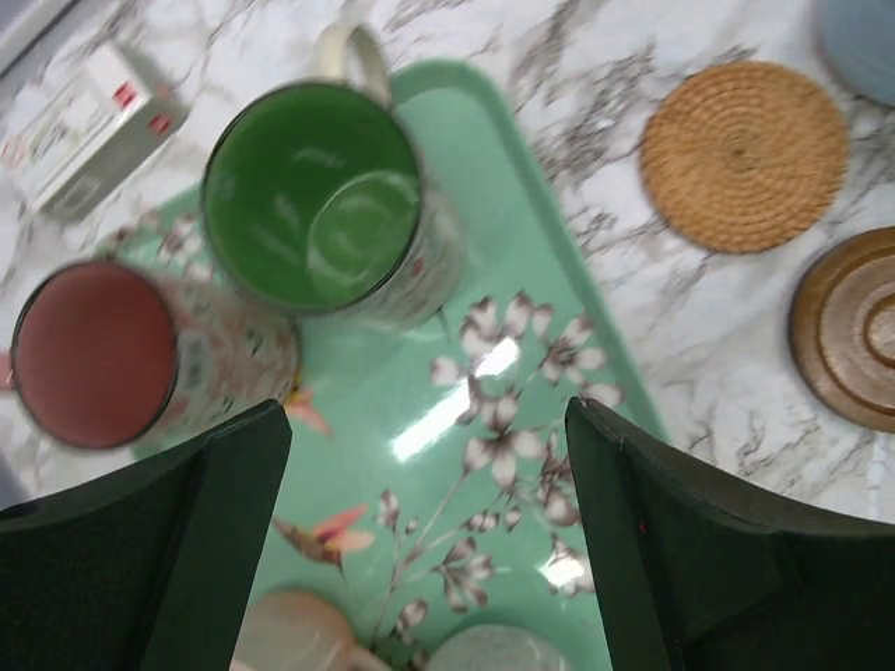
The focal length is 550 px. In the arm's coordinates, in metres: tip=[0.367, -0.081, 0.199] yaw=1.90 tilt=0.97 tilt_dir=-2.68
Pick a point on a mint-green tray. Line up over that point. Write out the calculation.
Mint-green tray: at (427, 513)
Where the gripper would land: (495, 399)
Error right in the image ~ -0.043 m
Error up in the image ~ -0.069 m
Image right, in the arm's axes = (cos(yaw), sin(yaw)) = (cos(1.90), sin(1.90)) = (-0.323, 0.946)
Image up, in the arm's axes = (-sin(yaw), cos(yaw)) = (-0.946, -0.323)
Move = error right * image right + error up * image up = -0.043 * (-0.323, 0.946) + (-0.069) * (-0.946, -0.323) = (0.079, -0.018) m
Target = tip + move = (0.367, -0.081) + (0.079, -0.018) = (0.446, -0.099) m
Distance to move = sqrt(0.079**2 + (-0.018)**2) = 0.081 m
Lined up before moving (within 0.02 m)? 0.081 >= 0.02, so no
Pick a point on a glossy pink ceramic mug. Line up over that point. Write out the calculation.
Glossy pink ceramic mug: at (122, 355)
Where the gripper would land: (495, 399)
Error right in the image ~ -0.160 m
Error up in the image ~ 0.022 m
Image right, in the arm's axes = (cos(yaw), sin(yaw)) = (cos(1.90), sin(1.90)) = (-0.323, 0.946)
Image up, in the arm's axes = (-sin(yaw), cos(yaw)) = (-0.946, -0.323)
Move = error right * image right + error up * image up = -0.160 * (-0.323, 0.946) + 0.022 * (-0.946, -0.323) = (0.031, -0.158) m
Target = tip + move = (0.367, -0.081) + (0.031, -0.158) = (0.398, -0.239) m
Distance to move = sqrt(0.031**2 + (-0.158)**2) = 0.161 m
Lined up before moving (within 0.02 m)? 0.161 >= 0.02, so no
